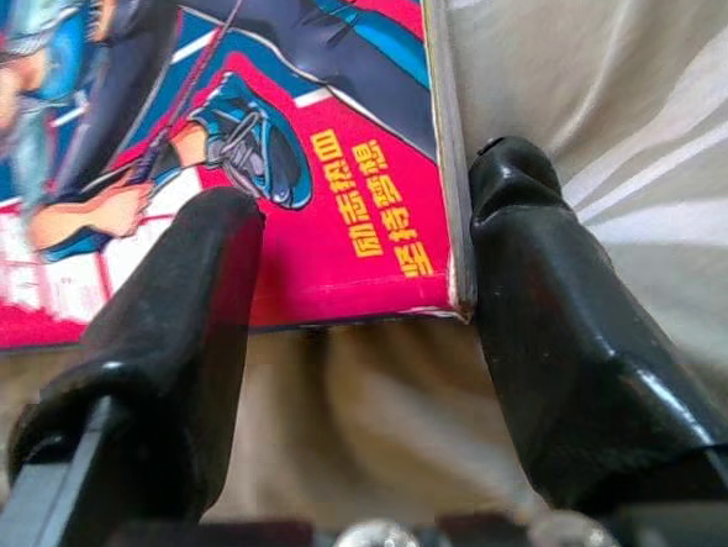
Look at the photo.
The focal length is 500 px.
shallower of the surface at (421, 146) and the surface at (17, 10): the surface at (421, 146)
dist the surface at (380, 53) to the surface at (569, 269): 2 inches
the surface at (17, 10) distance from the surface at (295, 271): 6 inches
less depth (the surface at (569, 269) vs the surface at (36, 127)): the surface at (569, 269)
